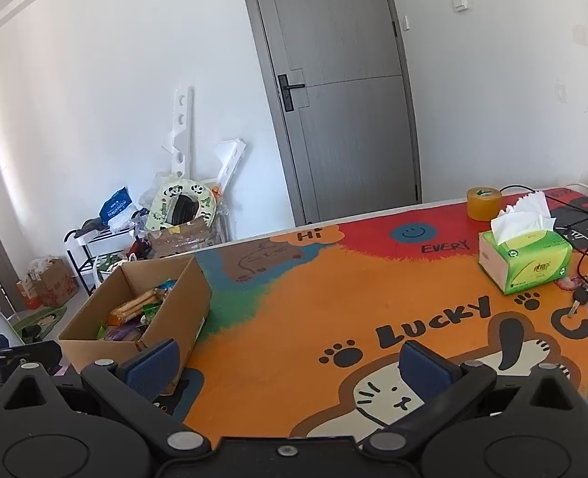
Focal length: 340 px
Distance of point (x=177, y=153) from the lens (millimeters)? Looks like 1945 mm.
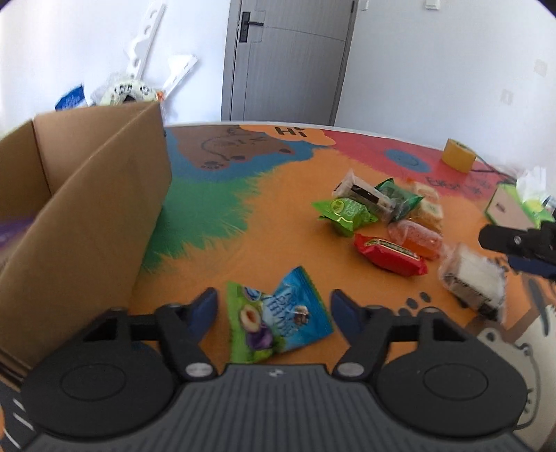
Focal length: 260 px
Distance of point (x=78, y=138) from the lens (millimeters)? Looks like 173 mm.
